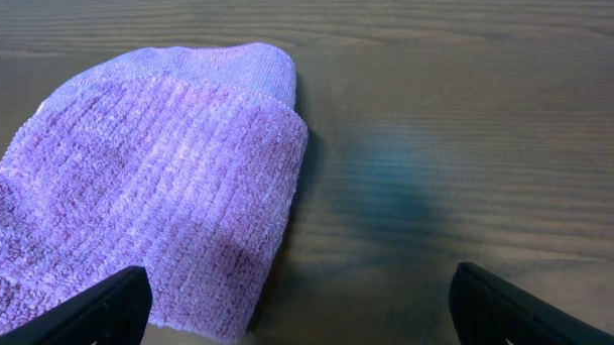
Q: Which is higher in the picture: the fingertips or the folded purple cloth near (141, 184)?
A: the folded purple cloth near (141, 184)
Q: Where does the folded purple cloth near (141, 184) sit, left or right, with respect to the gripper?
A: left
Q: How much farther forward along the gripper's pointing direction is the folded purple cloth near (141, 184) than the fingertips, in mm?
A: 69
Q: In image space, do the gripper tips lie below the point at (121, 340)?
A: no
